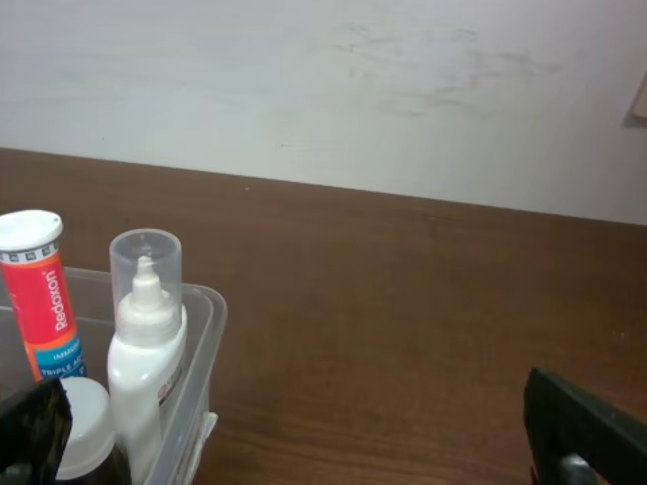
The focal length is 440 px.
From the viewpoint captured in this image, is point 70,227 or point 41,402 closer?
point 41,402

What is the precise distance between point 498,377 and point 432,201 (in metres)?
0.322

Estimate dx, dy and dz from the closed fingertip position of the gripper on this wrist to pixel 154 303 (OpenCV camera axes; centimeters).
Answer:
(-6.5, -0.7, 9.2)

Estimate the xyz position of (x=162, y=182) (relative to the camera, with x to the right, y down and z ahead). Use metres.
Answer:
(-0.222, -0.083, 0.584)

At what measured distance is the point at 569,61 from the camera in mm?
539

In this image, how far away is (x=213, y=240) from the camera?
1.547ft

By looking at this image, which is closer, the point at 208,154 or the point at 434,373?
the point at 434,373

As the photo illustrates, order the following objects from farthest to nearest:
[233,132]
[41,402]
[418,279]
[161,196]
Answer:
[233,132] > [161,196] > [418,279] > [41,402]

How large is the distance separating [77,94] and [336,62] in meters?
0.364

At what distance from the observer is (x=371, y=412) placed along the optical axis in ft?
0.995

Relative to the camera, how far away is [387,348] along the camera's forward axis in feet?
1.185

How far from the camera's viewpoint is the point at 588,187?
615 millimetres

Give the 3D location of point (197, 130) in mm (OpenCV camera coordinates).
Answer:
(-178, -159, 602)

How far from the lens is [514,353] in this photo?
1.233ft

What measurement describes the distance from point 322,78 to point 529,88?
0.251 m

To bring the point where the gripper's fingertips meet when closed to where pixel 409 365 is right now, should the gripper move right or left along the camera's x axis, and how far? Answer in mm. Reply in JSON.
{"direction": "right", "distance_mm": 75}

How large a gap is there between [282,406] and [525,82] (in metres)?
0.482

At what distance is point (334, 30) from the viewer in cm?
53.4

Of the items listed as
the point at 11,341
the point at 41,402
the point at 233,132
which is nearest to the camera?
the point at 41,402

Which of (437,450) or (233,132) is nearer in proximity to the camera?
(437,450)

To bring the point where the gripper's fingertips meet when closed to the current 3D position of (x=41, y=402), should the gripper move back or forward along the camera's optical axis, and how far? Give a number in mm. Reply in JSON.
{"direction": "back", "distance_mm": 21}

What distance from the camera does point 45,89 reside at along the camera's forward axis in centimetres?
58.0

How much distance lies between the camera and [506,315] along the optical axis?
0.419 metres

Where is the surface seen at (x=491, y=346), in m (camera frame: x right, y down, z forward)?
(0.138, 0.087, 0.379)

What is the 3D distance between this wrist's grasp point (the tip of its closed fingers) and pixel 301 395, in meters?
0.226

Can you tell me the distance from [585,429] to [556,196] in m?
0.620

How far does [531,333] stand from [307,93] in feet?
1.252
